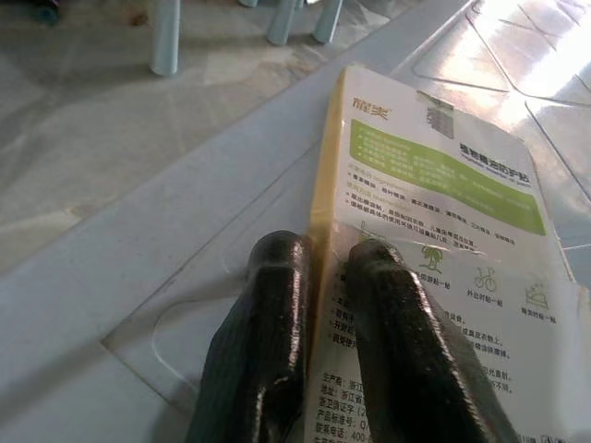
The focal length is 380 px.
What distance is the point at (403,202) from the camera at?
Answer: 12 cm
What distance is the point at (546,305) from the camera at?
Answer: 12 cm
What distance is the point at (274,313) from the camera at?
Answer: 6 cm
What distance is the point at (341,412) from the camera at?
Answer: 8 cm
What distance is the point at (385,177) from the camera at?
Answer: 13 cm
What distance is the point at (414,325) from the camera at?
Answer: 6 cm
